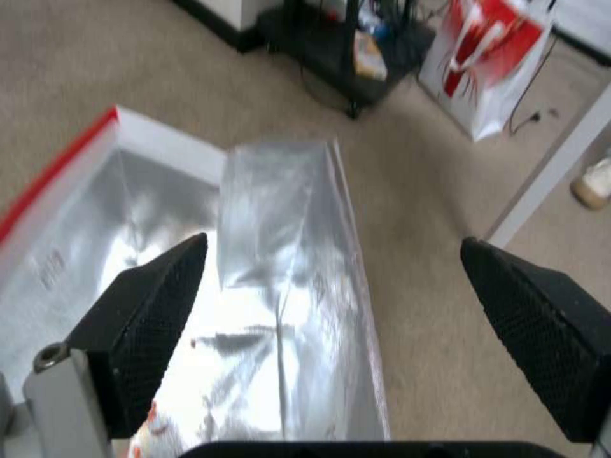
(1) When you look at this picture and think about how far things are from the camera, which would you say is nearer, the surface at <407, 26> or the surface at <407, 393>?
Solution: the surface at <407, 393>
(2) Distance, the surface at <407, 26> to the surface at <214, 312> (centimeters)?
Solution: 117.3 cm
(3) Is the surface at <283, 387> less than 30 cm from the camera? Return a boolean.
Solution: false
(4) What's the length of the vector from the surface at <429, 359> to the surface at <93, 25> (centimeters)?
Solution: 106.9 cm
(5) Would the surface at <429, 359> be more than 30 cm from the camera in this shot? Return a boolean.
Solution: true
(6) I'd like the distance from the camera to the surface at <214, 312>. I need it in centimeters.
Solution: 49.5 cm
(7) Find the depth of the surface at <93, 25>. I need it in centimeters.
Solution: 86.0 cm
(8) So how far away from us is the surface at <193, 341> in this picture (centimeters)?
Solution: 46.6 cm
